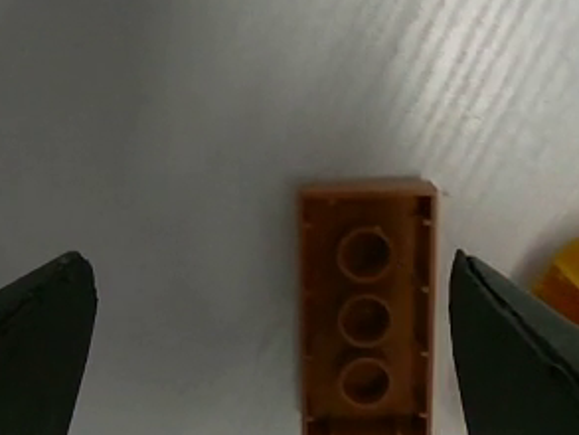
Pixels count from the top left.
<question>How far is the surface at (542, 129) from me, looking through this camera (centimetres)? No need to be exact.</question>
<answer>18</answer>
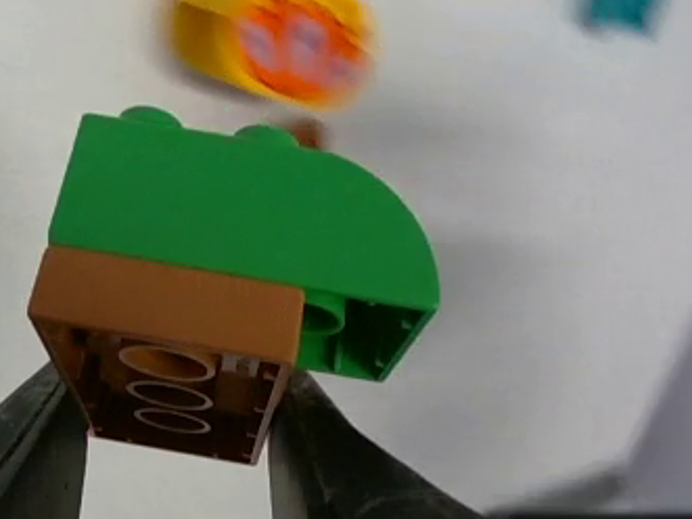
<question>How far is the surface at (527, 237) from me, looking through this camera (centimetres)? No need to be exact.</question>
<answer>48</answer>
